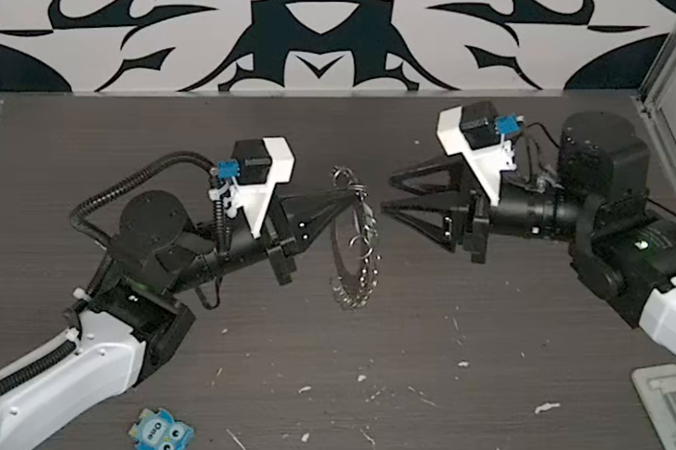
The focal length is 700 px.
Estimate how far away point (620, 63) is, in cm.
122.2
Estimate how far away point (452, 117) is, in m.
0.61
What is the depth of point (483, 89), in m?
1.26
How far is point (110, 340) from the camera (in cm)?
57.7
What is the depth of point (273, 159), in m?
0.60
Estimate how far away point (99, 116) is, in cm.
124.8
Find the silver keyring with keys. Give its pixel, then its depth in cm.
(391, 307), 97.3 cm
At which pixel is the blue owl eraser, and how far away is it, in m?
(159, 433), 0.850 m
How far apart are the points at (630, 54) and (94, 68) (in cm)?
93.2
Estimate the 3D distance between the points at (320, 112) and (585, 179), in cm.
69.3
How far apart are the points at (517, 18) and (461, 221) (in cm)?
65.2
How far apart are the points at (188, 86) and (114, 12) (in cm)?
19.4
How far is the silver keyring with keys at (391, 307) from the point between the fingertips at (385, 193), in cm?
33.4
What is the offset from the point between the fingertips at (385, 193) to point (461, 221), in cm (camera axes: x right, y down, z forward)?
6.0, 2.3, -5.9
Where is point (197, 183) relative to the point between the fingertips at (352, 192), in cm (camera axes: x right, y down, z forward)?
-13.9, -1.1, -9.4
